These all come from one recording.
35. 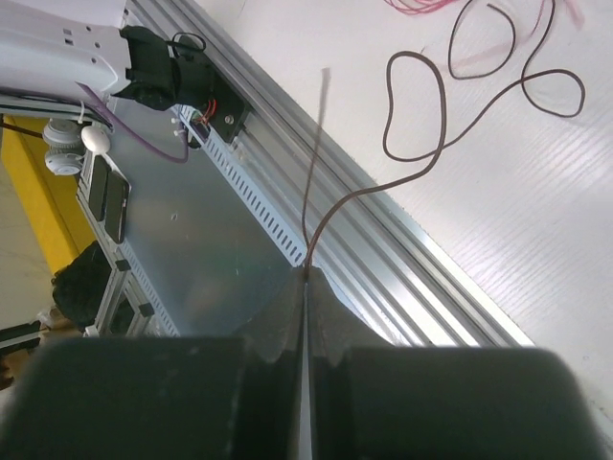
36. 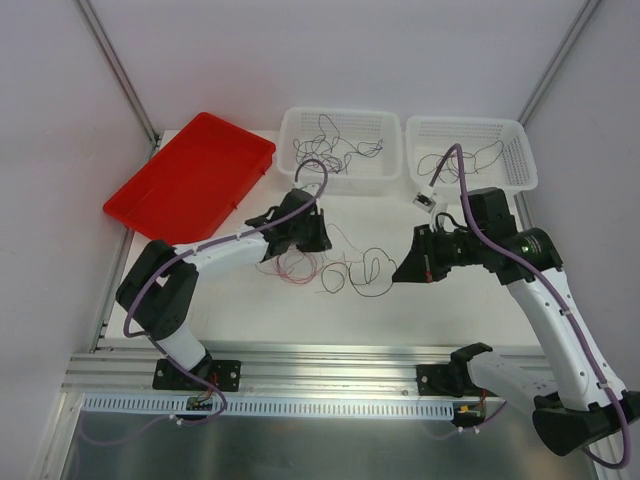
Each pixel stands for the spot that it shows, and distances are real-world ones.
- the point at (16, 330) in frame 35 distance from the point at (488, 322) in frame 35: 301.1 centimetres
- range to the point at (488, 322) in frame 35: 36.4 centimetres
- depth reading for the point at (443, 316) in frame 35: 39.1 centimetres
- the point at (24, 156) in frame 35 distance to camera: 258.4 centimetres
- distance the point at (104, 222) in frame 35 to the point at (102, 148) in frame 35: 17.3 centimetres
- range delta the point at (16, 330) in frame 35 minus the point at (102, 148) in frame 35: 160.3 centimetres
